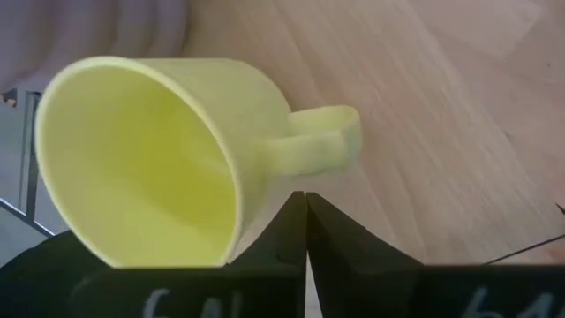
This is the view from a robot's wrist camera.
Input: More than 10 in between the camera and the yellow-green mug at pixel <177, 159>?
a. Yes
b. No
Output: b. No
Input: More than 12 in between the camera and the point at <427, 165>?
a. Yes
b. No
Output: b. No
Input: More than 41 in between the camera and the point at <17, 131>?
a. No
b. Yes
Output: b. Yes
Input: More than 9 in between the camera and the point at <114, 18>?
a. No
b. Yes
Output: a. No
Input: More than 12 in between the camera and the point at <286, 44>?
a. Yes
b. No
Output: b. No
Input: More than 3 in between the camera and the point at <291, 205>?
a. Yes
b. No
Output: a. Yes
